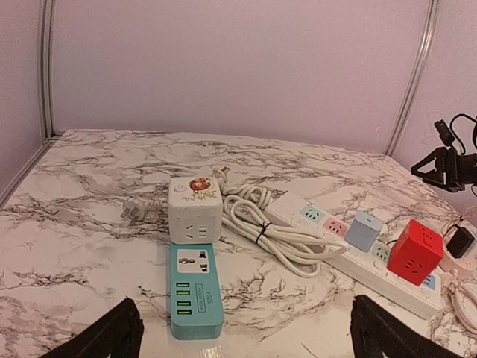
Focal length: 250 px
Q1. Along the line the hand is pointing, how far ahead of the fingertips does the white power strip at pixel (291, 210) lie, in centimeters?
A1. Roughly 26.2 centimeters.

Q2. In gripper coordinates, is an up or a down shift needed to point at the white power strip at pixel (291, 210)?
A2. In the gripper frame, the vertical direction toward the white power strip at pixel (291, 210) is down.

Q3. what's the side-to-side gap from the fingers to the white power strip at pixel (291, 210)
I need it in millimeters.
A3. For the white power strip at pixel (291, 210): 70 millimeters to the right.

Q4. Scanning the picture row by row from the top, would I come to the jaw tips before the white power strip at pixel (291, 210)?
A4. No.

